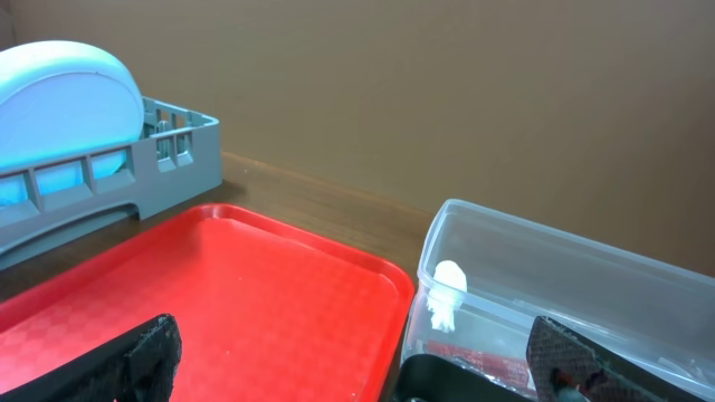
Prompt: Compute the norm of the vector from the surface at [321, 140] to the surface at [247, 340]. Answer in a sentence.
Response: It's about 403 millimeters.

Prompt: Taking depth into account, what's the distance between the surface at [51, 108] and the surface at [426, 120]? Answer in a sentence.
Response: That's roughly 462 millimeters.

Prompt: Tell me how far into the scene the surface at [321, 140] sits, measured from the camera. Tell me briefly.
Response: Approximately 644 millimeters.

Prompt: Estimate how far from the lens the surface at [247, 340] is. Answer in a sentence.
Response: It's roughly 314 millimeters from the lens.

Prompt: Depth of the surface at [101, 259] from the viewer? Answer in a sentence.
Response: I'd say 357 millimeters.

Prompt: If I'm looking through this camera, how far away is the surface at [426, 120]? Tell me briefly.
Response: 574 millimeters or so.

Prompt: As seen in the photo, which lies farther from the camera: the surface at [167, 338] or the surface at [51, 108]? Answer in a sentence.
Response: The surface at [51, 108] is more distant.

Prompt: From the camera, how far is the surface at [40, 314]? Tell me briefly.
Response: Roughly 300 millimeters.

